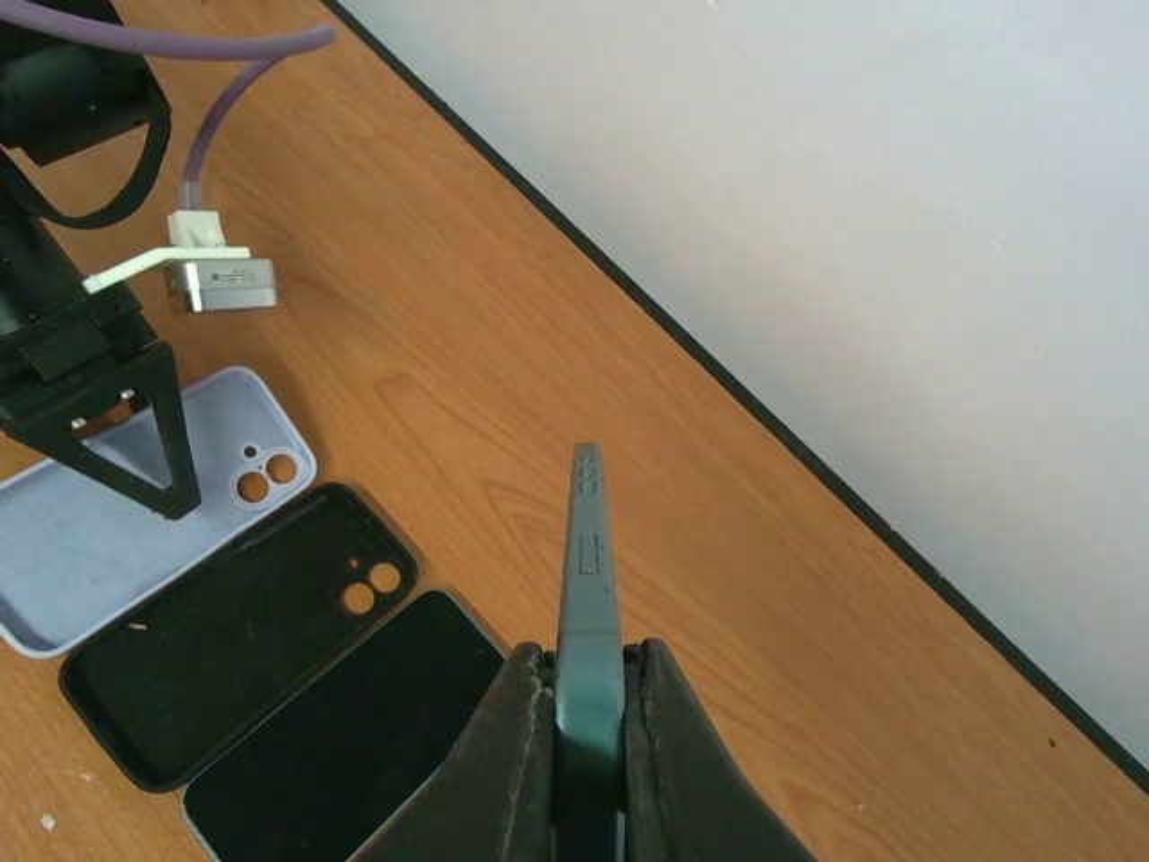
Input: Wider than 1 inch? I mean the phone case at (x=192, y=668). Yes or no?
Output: Yes
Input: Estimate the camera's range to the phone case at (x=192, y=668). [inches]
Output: It's about 12.5 inches away.
